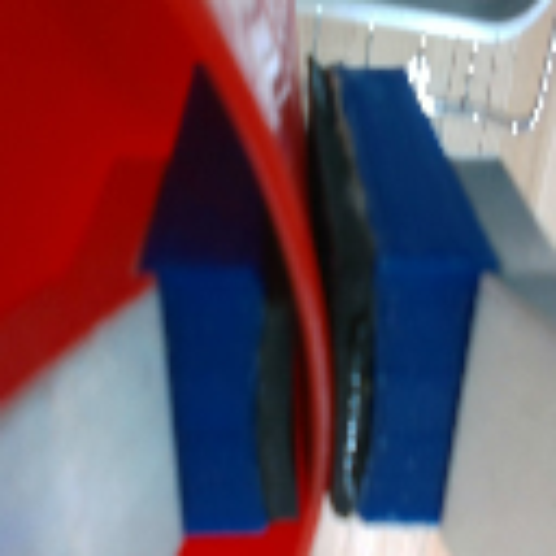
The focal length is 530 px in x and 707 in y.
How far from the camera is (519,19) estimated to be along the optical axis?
0.31m

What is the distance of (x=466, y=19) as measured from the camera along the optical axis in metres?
0.31

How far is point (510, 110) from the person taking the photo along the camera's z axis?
0.33 m

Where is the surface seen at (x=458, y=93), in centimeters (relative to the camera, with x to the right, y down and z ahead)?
(10.7, -8.2, 32.4)

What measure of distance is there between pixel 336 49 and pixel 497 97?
100 mm

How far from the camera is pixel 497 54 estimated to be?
31.6cm

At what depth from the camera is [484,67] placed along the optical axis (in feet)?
1.04

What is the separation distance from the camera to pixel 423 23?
0.31 meters

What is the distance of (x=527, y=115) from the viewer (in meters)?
0.33

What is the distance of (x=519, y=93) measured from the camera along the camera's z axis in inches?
12.76

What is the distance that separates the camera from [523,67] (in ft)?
1.05

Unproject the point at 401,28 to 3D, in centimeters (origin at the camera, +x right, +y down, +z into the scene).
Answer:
(7.0, -10.7, 31.0)

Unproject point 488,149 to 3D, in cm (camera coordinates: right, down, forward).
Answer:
(13.1, -5.9, 33.6)
